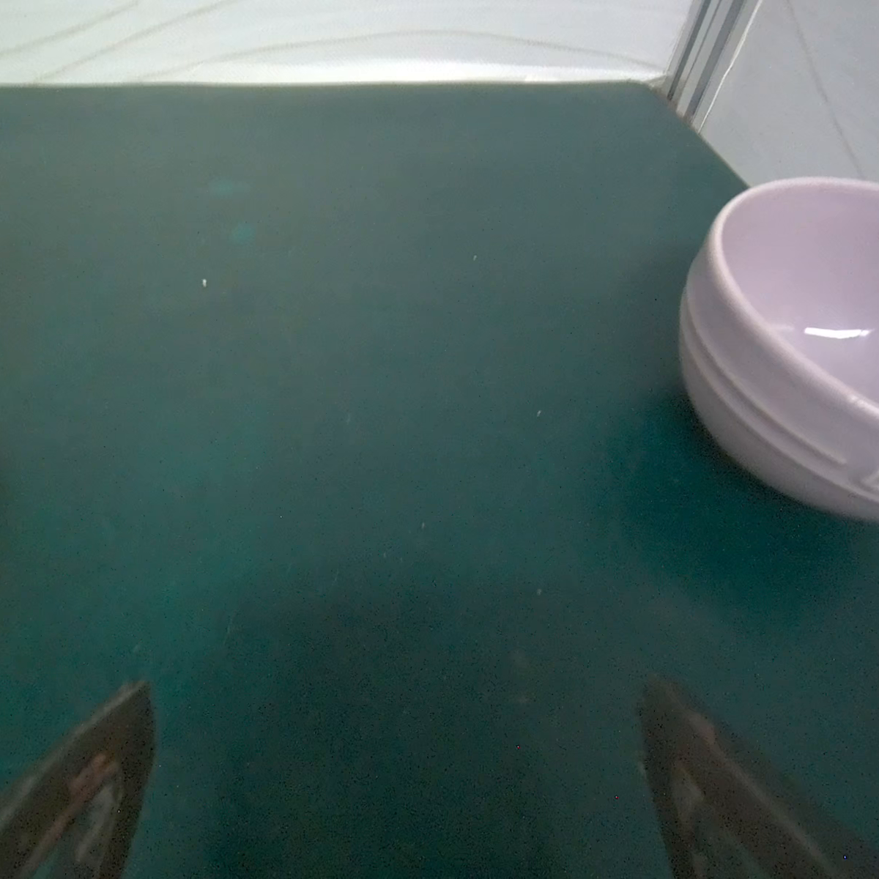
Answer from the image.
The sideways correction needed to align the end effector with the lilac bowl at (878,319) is 0.184 m to the right.
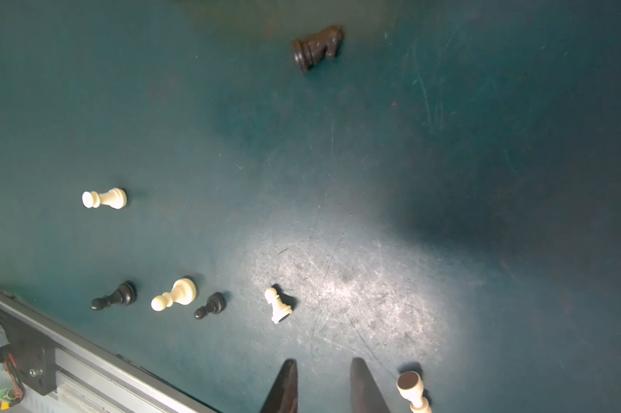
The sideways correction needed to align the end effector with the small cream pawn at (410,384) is 0.061 m to the right.
